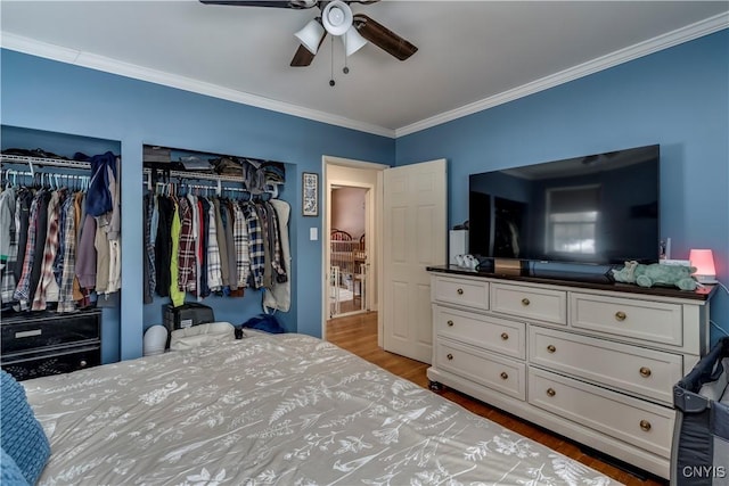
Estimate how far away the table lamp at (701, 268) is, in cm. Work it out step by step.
Opposite edges: (702, 249), (702, 283)
Actual size ~ 19.1 cm
Size in the image = 283 - 249 = 34 px
Focal length ~ 350 px
Distance from the camera = focal length * actual size / size in the image = 350 * 19.1 / 34 = 196.6 cm
